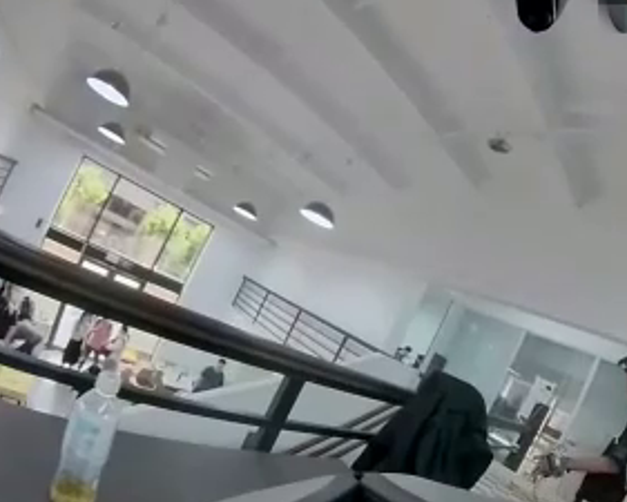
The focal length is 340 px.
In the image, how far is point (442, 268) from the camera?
442.4 centimetres

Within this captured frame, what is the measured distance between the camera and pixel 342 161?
5.585 metres

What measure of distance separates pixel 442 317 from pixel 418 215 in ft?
5.695

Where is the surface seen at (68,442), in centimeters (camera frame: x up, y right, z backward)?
(-22.7, -32.0, -34.2)

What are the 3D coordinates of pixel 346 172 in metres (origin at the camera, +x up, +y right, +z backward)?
(1.364, 0.562, -5.861)

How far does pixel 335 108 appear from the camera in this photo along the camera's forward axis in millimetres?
4540

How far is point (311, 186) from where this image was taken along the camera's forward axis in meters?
6.821

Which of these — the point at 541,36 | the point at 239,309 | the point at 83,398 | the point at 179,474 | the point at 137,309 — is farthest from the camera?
the point at 239,309

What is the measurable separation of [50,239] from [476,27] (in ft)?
24.619

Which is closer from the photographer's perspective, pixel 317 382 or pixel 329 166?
pixel 317 382

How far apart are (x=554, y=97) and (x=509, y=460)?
10.992 feet

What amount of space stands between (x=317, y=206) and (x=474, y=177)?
217.8 centimetres

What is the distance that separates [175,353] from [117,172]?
12.459ft

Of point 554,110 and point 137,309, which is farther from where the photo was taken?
point 554,110

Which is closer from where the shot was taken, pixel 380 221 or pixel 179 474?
pixel 179 474

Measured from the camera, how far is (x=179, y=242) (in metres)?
7.045

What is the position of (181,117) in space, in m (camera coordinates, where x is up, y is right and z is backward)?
(2.488, -2.422, -6.069)

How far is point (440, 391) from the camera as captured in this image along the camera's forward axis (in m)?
1.050

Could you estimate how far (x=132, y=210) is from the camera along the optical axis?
6694mm

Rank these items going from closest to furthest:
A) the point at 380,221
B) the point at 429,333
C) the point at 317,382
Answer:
1. the point at 317,382
2. the point at 429,333
3. the point at 380,221

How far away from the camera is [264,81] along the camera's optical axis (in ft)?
14.565

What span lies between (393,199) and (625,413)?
192.47 inches

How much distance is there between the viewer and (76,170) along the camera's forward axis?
20.046 feet
